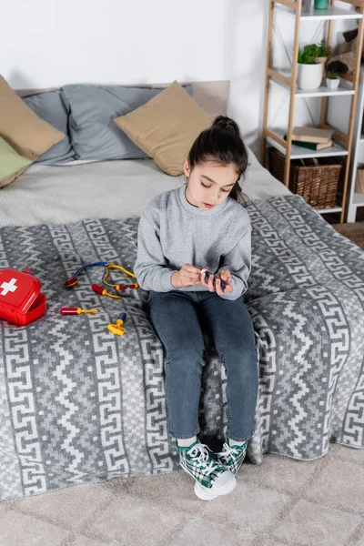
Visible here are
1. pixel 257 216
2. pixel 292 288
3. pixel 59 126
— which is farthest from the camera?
pixel 59 126

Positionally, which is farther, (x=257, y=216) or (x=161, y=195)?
(x=257, y=216)

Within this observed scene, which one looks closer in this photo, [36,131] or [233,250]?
[233,250]

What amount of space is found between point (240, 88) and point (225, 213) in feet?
5.88

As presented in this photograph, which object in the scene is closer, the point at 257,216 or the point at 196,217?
the point at 196,217

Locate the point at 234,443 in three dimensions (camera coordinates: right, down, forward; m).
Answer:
(0.14, 0.46, 1.88)

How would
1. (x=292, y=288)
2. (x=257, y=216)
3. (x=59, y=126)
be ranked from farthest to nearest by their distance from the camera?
1. (x=59, y=126)
2. (x=257, y=216)
3. (x=292, y=288)

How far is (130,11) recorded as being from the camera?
128 inches

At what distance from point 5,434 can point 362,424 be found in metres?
1.03

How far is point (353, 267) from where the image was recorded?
2191 mm

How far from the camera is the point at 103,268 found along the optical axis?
222 centimetres

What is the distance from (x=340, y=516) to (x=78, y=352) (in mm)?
816

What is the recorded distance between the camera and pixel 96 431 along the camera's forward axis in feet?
6.10

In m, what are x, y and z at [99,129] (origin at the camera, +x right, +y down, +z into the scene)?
(-0.38, -0.66, 3.17)

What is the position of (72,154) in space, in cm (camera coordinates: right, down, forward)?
(-50, -55, 318)

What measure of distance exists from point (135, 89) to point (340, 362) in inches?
74.2

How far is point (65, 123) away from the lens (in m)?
3.20

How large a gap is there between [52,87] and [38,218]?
39.6 inches

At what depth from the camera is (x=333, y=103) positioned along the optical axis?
3.62m

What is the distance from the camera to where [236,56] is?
348 centimetres

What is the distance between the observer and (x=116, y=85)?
3373mm

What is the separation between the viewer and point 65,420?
71.8 inches

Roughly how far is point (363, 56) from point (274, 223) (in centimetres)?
142
